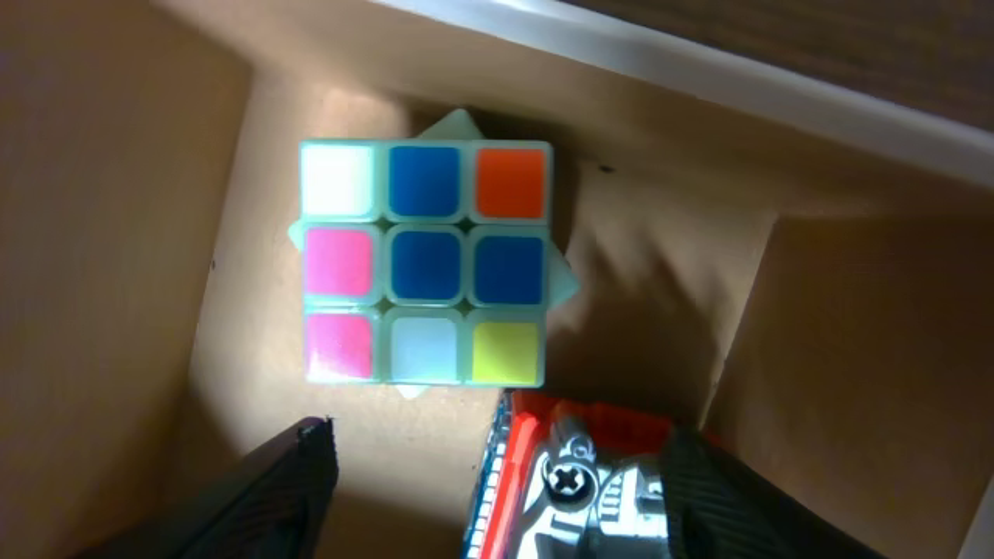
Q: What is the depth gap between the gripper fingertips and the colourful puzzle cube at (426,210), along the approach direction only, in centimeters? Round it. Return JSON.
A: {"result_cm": 4}
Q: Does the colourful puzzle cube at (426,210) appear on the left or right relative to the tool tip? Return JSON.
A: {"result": "left"}
